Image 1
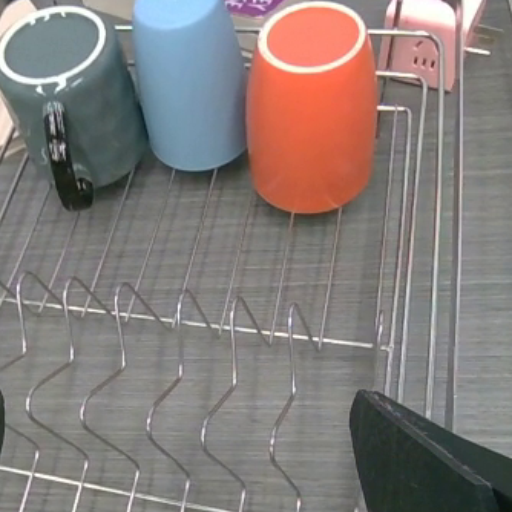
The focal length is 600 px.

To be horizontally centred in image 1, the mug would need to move right.
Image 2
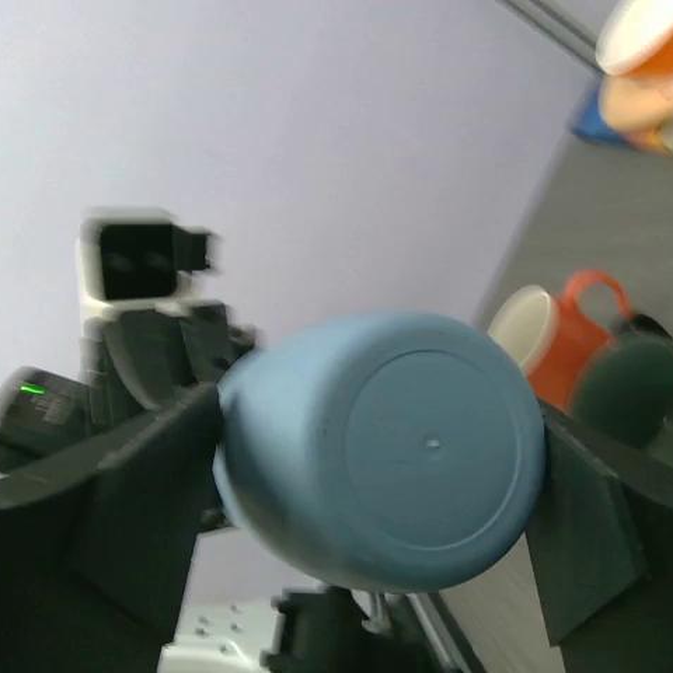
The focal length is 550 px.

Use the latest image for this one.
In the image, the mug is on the right.
